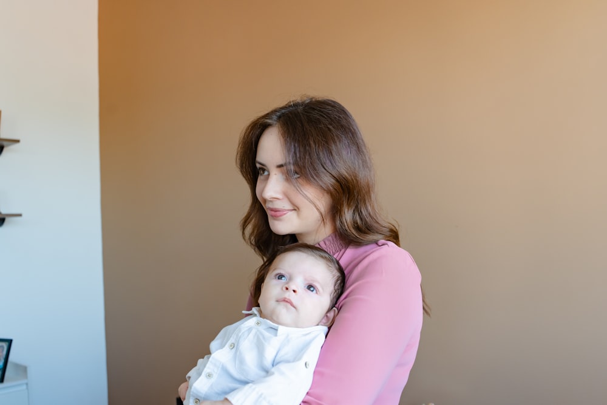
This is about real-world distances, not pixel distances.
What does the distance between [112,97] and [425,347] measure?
7.99 ft

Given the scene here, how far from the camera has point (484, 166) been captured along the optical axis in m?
1.94

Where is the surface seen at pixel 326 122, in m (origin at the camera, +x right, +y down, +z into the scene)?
(0.05, -0.19, 1.30)

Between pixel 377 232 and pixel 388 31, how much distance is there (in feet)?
3.77

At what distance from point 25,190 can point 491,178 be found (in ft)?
8.51

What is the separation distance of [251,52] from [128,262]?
4.92 ft

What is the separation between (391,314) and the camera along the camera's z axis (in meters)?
1.09

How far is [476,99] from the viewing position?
6.41 feet

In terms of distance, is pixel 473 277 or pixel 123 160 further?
pixel 123 160

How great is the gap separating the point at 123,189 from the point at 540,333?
246 centimetres

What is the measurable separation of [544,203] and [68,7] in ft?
9.81

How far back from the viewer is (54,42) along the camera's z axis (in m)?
3.29

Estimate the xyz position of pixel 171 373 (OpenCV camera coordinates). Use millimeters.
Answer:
(-735, 950, 3031)

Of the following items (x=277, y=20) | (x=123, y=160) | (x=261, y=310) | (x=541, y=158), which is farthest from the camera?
(x=123, y=160)

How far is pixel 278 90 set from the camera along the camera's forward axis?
100 inches

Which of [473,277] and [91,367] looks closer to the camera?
[473,277]

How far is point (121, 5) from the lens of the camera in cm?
334

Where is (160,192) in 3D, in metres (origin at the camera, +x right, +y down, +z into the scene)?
(-0.81, -0.06, 3.10)

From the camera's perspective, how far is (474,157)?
1.96m

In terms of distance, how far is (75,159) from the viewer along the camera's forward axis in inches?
132

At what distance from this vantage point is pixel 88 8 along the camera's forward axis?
3.46m

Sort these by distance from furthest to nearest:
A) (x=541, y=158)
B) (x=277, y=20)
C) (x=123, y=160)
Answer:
1. (x=123, y=160)
2. (x=277, y=20)
3. (x=541, y=158)

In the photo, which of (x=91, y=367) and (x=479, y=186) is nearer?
(x=479, y=186)
